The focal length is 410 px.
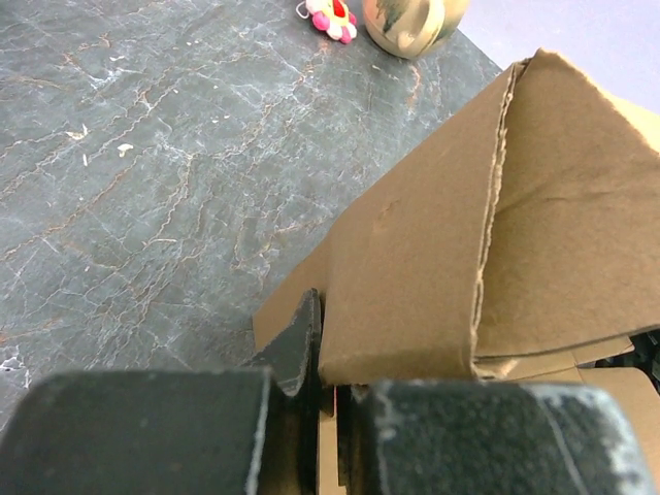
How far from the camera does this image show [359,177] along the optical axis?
1.033 feet

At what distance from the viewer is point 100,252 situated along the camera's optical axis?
0.662ft

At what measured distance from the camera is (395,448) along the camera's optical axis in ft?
0.10

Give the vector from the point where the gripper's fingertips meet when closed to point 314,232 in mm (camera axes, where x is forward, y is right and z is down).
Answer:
(119, -13, -29)

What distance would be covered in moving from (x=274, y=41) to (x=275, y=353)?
0.34 metres

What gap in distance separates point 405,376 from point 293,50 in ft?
1.17

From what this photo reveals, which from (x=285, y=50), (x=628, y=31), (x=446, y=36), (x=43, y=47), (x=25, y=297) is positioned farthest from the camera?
(x=628, y=31)

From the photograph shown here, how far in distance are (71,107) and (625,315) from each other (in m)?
0.28

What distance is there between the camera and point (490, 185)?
7.3cm

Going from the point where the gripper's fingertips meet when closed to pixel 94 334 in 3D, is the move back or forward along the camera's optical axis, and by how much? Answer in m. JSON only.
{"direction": "forward", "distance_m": 0.034}

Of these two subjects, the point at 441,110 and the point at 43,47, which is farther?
the point at 441,110

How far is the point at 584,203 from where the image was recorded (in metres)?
0.07

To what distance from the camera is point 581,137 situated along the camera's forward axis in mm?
76

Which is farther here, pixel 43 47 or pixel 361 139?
pixel 361 139

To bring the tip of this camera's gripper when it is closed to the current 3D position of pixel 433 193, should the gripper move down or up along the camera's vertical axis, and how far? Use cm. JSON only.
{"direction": "up", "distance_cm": 3.1}

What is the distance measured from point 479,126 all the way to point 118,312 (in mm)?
181

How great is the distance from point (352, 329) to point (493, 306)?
3.0 cm

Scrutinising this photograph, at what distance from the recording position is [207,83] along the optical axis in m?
0.29

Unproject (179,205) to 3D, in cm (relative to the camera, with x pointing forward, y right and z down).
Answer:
(23.4, -9.0, -2.5)

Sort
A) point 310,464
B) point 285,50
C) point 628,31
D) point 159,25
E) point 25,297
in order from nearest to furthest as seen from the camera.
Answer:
point 310,464 → point 25,297 → point 159,25 → point 285,50 → point 628,31

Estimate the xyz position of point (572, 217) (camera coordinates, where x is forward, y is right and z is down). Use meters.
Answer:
(0.073, 0.043, -0.006)

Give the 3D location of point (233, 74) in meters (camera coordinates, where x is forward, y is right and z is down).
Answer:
(0.309, -0.079, -0.134)

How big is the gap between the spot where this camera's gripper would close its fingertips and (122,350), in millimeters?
107

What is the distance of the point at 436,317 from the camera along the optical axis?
0.230 ft

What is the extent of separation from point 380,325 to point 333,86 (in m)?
0.32

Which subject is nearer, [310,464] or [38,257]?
[310,464]

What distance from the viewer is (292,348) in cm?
9.2
